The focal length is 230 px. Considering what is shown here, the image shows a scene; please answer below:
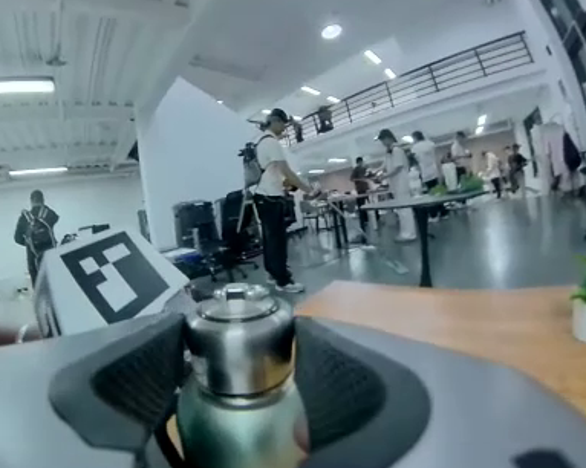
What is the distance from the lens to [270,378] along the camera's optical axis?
88 mm

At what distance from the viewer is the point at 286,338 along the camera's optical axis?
0.101 meters

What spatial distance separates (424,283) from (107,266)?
1.764 m

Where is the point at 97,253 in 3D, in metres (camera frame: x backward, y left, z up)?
(-0.103, 0.110, -0.015)

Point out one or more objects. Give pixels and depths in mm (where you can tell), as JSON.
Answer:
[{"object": "steel lid", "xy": [239, 340], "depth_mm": 83}, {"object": "railed gallery", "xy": [424, 74]}]

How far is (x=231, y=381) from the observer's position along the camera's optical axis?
8.3 centimetres

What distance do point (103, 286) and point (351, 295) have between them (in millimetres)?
866

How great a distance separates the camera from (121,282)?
10.7 centimetres

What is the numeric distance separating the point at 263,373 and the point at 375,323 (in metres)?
0.665

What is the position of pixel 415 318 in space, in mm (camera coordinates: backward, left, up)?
(-646, -354, -245)

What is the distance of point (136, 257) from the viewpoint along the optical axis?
12.5cm

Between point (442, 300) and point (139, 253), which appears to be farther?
point (442, 300)

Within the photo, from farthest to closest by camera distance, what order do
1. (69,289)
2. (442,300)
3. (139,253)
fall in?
(442,300), (139,253), (69,289)

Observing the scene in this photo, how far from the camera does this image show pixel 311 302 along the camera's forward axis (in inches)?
34.23

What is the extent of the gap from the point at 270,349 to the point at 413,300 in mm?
799

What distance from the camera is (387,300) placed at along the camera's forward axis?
0.792m

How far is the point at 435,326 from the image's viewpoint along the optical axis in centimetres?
58.8

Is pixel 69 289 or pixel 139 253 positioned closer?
pixel 69 289
